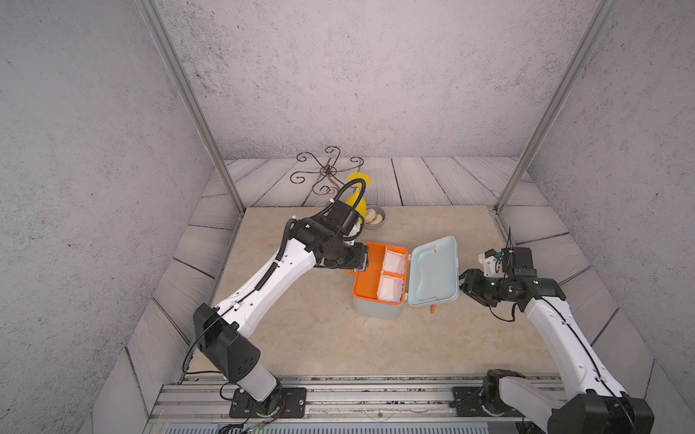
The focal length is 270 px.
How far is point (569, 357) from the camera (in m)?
0.442
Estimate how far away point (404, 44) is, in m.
0.791
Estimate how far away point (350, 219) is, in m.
0.605
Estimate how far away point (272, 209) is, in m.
1.237
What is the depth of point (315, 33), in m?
0.769
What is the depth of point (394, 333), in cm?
87.7
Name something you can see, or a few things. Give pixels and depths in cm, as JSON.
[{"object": "small grey bowl", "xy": [379, 211], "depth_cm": 114.1}]
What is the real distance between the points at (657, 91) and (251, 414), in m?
1.250
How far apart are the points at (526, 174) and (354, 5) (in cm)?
86.0
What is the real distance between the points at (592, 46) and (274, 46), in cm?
89.8
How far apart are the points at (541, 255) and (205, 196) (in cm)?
124.2
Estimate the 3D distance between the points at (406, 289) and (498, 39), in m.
0.770
